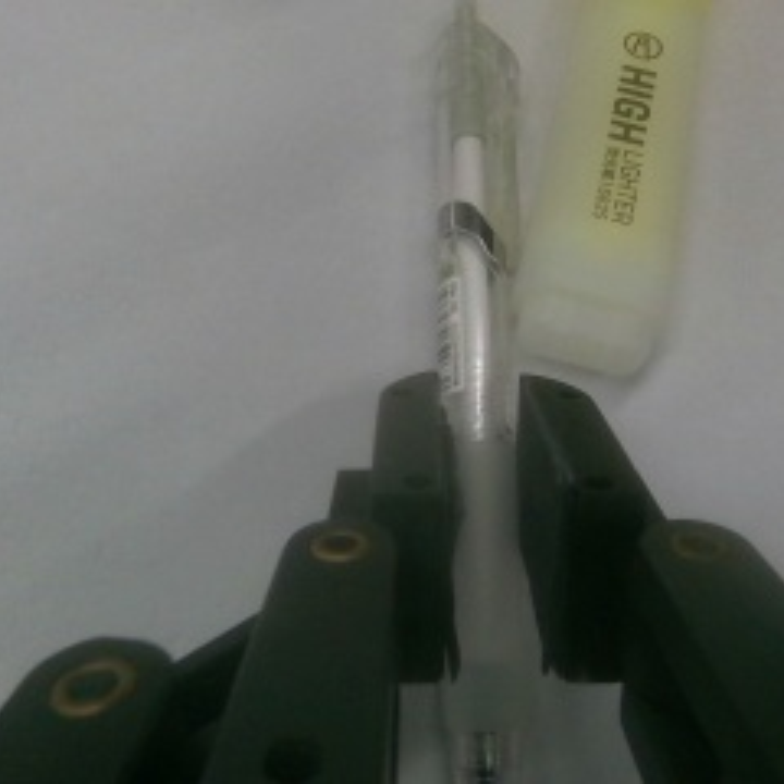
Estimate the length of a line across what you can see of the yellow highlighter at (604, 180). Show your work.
True size ≈ 2.4 cm
Edges: (544, 173), (684, 190)
Size in the image = √((684 - 544)² + (190 - 173)²) = 141 px
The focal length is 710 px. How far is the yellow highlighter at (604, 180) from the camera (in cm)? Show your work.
Distance from the camera = focal length · true size / size in the image = 710 · 2.4 / 141 = 12.1 cm
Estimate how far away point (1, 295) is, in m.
0.122
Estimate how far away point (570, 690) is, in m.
0.083
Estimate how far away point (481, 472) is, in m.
0.089
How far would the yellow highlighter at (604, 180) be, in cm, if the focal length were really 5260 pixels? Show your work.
Distance from the camera = focal length · true size / size in the image = 5260 · 2.4 / 141 = 89.5 cm
